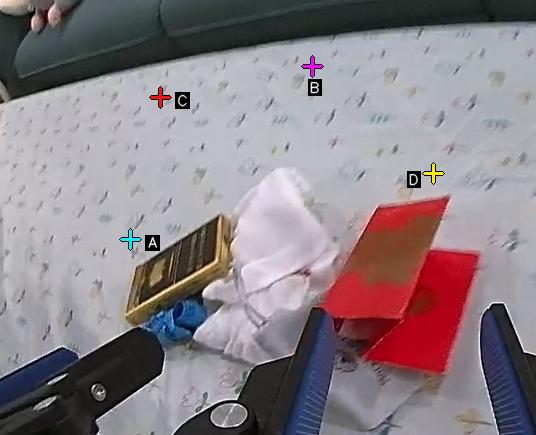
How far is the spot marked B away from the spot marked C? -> ~19.9 cm
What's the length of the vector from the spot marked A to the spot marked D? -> ~26.5 cm
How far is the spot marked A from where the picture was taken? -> ~42.9 cm
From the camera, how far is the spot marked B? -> ~47.8 cm
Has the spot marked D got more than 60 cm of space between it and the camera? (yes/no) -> No
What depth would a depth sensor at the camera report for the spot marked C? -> ~57.2 cm
